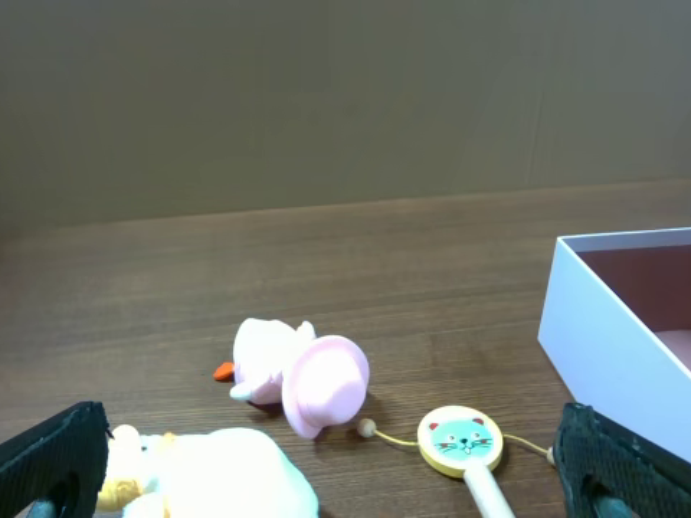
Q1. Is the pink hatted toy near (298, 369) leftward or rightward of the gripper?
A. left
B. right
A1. A

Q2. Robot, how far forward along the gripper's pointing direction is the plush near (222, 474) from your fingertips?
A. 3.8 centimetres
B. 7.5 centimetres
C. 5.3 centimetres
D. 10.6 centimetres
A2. B

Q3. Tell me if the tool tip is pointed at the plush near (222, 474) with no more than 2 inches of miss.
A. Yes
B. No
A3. B

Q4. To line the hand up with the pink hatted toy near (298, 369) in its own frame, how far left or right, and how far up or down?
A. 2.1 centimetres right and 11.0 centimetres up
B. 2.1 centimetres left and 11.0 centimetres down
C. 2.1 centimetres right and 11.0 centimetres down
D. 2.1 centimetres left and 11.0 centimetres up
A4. B

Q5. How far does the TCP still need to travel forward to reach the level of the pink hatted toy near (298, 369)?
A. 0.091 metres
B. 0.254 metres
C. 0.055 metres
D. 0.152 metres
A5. D

